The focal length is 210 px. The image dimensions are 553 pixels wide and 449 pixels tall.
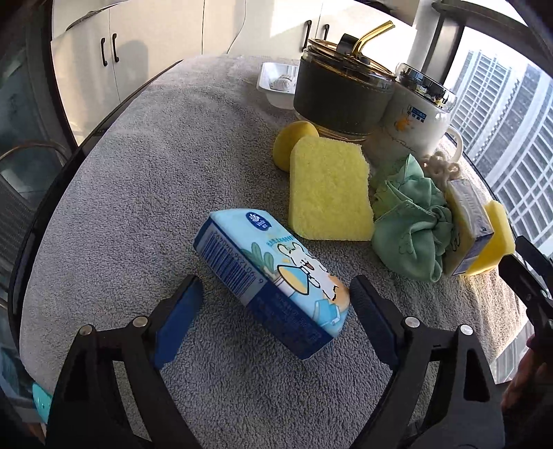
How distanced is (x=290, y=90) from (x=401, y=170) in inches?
10.59

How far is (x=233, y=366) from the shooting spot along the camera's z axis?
95 millimetres

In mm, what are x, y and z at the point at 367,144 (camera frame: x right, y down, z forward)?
(107, -87, 217)

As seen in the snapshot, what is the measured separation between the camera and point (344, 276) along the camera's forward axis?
136 mm

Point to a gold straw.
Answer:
[370,36]

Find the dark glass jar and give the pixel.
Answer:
(339,100)

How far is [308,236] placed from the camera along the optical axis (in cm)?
13.1

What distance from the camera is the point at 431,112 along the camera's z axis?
0.14m

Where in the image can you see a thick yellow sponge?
[499, 228]

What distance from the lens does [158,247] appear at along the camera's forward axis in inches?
5.12

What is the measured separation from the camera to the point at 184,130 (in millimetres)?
211

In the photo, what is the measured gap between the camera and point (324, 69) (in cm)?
13.1

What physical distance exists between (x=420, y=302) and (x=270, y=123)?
240 millimetres

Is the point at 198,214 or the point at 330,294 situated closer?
the point at 330,294

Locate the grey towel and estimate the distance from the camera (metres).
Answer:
[138, 180], 0.162 metres

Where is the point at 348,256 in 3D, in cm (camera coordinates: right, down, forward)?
(5.3, 2.5, 14.6)

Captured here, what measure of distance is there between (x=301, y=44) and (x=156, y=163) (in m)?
0.70

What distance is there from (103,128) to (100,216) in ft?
0.63

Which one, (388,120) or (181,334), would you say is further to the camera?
(388,120)

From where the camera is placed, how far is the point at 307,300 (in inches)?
3.22

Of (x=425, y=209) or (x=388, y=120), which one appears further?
(x=388, y=120)
